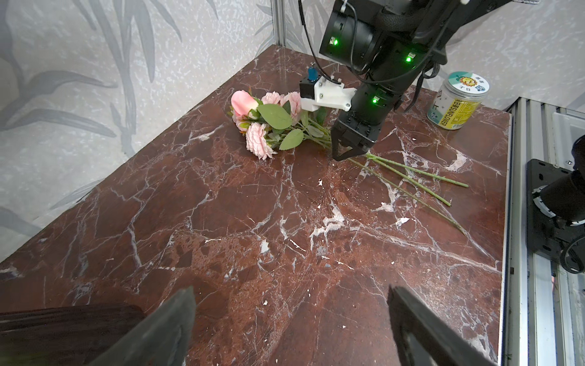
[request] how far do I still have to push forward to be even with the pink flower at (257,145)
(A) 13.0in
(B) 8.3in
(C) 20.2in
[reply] A
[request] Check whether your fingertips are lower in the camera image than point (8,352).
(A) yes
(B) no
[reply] B
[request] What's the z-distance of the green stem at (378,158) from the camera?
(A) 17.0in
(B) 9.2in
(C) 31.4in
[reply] A
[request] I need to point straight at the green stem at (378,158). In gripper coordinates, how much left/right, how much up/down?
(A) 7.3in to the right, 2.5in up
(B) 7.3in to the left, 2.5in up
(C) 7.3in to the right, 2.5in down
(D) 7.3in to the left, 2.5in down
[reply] C
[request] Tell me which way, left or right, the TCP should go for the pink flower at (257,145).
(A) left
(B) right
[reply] A
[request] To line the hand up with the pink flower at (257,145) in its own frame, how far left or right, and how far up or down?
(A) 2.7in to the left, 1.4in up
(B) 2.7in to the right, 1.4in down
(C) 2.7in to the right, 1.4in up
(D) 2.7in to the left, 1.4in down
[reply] D
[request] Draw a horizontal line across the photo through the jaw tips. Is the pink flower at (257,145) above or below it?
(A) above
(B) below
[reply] A
